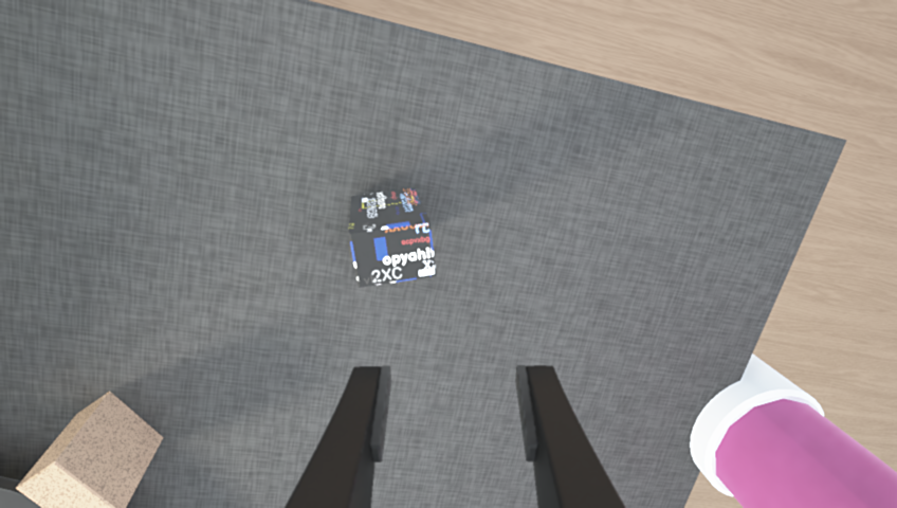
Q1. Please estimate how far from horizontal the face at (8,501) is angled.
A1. Around 0°

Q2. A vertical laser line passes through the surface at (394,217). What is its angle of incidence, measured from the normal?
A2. Around 90°

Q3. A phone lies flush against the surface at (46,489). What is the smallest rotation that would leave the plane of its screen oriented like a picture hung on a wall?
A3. Around 90°

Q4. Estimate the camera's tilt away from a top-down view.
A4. Around 21°

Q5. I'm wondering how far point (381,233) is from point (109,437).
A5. Around 19.1 centimeters

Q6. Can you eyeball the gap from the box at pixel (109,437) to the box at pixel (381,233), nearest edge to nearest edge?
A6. Around 16.3 centimeters

